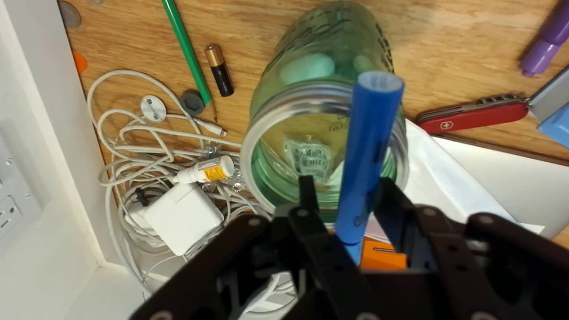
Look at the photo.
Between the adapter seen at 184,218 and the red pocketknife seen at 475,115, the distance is 33.1 centimetres.
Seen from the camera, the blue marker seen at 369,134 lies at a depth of 13.2 centimetres.
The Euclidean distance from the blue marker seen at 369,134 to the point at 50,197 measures 38.6 centimetres.
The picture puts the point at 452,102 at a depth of 30.3 centimetres.
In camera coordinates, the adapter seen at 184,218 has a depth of 39.9 centimetres.
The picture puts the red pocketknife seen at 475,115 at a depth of 29.0 centimetres.
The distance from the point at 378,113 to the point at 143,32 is 27.7 centimetres.
